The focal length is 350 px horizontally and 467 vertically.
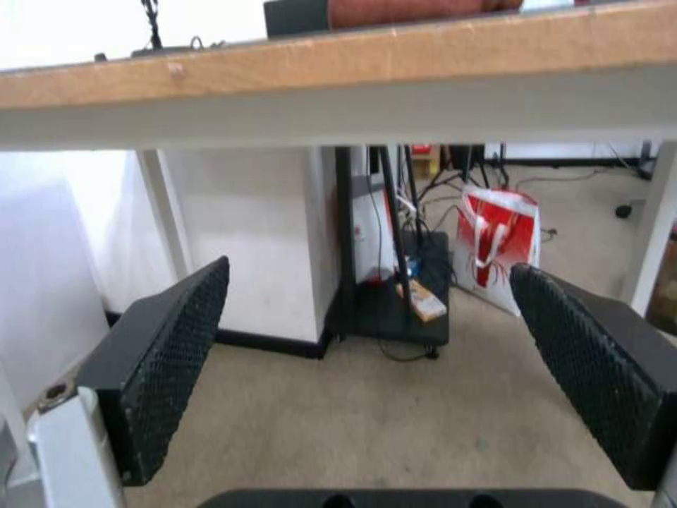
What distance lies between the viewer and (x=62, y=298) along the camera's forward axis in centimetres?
121.7

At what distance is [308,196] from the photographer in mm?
1045

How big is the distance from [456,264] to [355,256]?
1.610ft

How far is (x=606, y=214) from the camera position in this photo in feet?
6.32

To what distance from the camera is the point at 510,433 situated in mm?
900

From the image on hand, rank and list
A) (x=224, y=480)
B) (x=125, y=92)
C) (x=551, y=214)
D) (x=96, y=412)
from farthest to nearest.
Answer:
(x=551, y=214) → (x=224, y=480) → (x=125, y=92) → (x=96, y=412)

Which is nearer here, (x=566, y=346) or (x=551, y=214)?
(x=566, y=346)

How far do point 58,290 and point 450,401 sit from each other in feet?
4.41

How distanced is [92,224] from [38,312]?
0.901 feet

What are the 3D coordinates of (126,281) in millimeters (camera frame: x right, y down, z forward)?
(-816, 74, 1319)

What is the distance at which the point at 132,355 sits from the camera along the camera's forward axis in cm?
8.1

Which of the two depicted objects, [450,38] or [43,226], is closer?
[450,38]

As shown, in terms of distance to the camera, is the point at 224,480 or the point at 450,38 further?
the point at 224,480

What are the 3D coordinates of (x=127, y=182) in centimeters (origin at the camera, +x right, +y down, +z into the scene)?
(-71.6, -18.7, 116.4)

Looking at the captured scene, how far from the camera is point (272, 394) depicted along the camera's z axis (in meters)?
1.09

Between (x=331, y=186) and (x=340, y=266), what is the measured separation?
21.1 cm

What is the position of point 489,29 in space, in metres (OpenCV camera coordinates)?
(0.077, -0.086, 0.174)

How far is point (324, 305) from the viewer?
120.4cm

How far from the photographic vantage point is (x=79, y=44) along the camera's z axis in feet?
3.47

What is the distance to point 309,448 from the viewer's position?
0.93m

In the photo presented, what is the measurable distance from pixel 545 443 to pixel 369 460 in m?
0.45

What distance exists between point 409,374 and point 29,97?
1017mm

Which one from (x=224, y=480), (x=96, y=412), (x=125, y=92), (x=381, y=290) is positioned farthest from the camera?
(x=381, y=290)
